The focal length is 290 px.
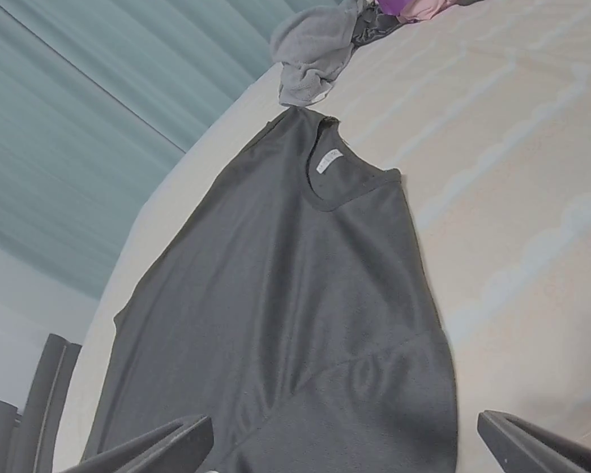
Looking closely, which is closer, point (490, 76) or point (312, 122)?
point (490, 76)

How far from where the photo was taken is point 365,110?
1.105ft

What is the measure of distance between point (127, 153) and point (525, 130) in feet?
6.565

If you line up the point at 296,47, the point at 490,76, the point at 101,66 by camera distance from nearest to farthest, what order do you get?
the point at 490,76, the point at 296,47, the point at 101,66

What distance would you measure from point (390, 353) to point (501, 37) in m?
0.342

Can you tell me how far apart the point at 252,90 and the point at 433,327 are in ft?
3.974

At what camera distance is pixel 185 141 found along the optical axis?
1718 mm

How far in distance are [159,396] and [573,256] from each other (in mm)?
394

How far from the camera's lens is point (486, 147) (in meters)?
0.178

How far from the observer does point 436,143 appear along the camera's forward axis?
21.9 cm

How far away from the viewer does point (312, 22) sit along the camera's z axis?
1.625 ft

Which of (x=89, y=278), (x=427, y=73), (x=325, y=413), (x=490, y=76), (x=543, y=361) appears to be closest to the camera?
(x=543, y=361)

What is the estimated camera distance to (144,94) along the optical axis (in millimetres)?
1515

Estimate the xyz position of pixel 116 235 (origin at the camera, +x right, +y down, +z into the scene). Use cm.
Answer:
(-134.7, -3.3, 207.2)

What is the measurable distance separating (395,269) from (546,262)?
0.282ft

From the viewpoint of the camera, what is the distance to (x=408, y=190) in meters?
0.212

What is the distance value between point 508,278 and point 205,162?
844 millimetres

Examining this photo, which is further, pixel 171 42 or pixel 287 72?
pixel 171 42

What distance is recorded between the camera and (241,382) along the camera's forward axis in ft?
0.687

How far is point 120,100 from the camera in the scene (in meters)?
1.509

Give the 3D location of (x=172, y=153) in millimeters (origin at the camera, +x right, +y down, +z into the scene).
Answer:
(-757, -516, 1748)

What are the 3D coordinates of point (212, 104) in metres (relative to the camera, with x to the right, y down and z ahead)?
(-0.480, -0.752, 1.613)
